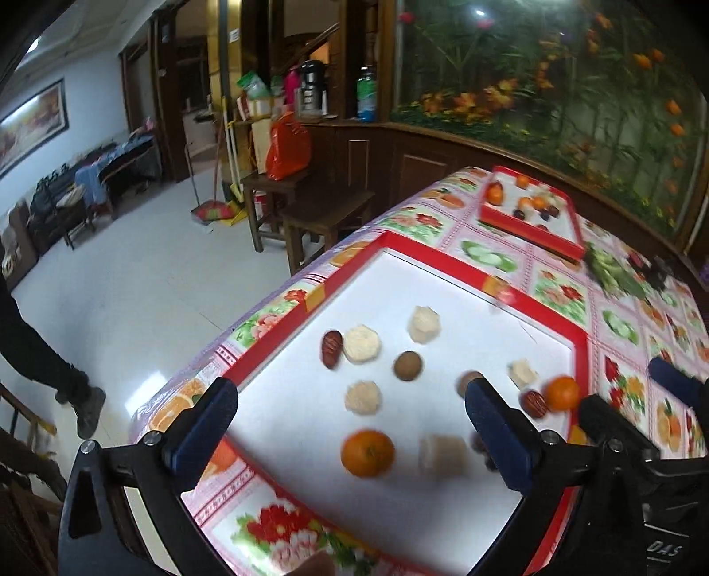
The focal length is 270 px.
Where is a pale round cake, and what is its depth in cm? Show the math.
Position in the image: (362, 343)
Opposite edges: (343, 350), (380, 338)
Size in the image = √((380 - 343)² + (350 - 338)²) = 39 px
Real size ≈ 3.0 cm
Depth = focal length × real size / size in the image = 270 × 3.0 / 39 = 20.8 cm
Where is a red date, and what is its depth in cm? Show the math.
Position in the image: (331, 349)
Opposite edges: (330, 369), (332, 330)
Size in the image = √((332 - 330)² + (369 - 330)²) = 39 px
Real size ≈ 3.1 cm
Depth = focal length × real size / size in the image = 270 × 3.1 / 39 = 21.5 cm
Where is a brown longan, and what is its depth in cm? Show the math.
Position in the image: (408, 365)
Opposite edges: (397, 378), (418, 353)
Size in the image = √((418 - 397)² + (378 - 353)²) = 33 px
Real size ≈ 2.4 cm
Depth = focal length × real size / size in the image = 270 × 2.4 / 33 = 19.6 cm
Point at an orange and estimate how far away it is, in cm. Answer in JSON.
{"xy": [367, 453], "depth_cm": 14.0}
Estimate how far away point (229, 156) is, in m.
1.636
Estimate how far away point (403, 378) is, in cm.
19.5
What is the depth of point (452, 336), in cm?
23.5
